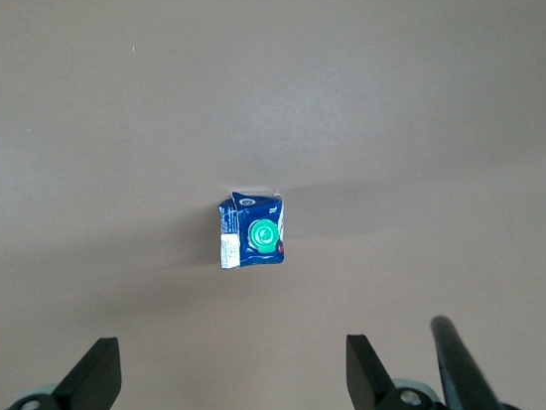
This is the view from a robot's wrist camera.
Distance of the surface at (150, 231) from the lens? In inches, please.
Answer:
23.6 inches
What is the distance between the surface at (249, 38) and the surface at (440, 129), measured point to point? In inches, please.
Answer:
12.8 inches
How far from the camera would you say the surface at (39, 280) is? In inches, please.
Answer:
23.6 inches
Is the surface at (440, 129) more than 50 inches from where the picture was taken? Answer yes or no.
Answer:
No
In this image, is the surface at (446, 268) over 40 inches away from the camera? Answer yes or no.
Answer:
No
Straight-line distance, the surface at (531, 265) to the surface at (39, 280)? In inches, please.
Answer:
31.4 inches
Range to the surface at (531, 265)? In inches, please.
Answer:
25.2 inches
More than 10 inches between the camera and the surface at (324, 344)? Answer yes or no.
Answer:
Yes
